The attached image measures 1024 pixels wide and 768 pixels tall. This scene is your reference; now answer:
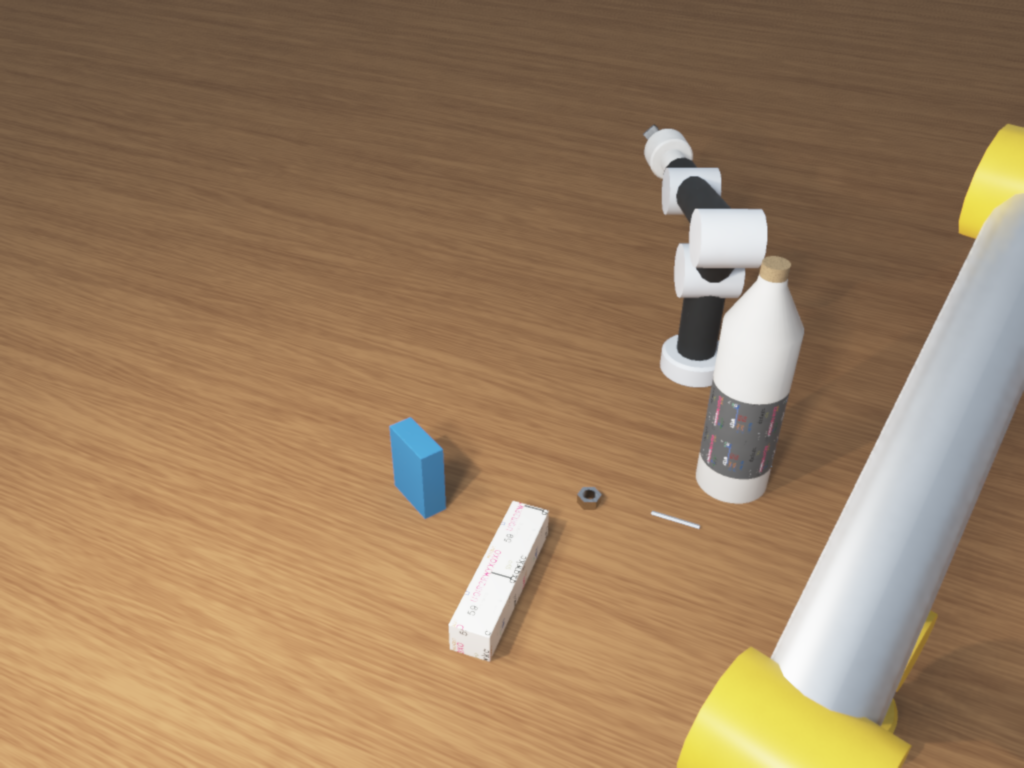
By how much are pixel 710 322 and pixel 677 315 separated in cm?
20.0

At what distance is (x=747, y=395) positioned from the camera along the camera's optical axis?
1021 mm

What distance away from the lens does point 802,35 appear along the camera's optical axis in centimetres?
268.4

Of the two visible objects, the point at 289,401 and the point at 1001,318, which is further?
the point at 289,401

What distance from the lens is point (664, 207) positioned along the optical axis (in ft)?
4.803

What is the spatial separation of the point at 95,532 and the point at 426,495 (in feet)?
1.281

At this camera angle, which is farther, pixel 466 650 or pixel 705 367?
pixel 705 367

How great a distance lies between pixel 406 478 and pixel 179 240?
812mm

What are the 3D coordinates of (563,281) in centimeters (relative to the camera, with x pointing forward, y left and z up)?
(153.9, -8.7, 17.3)

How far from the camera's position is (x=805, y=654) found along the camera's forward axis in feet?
1.446

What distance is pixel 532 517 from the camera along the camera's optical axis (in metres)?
1.039

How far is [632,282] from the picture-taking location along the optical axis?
1539 mm

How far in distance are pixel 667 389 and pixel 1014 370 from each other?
31.40 inches

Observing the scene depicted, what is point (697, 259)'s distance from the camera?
3.707 feet

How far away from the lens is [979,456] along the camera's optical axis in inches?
19.08

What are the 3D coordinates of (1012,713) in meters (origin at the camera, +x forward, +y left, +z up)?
(0.890, -0.489, -0.322)

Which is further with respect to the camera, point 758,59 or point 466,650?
point 758,59
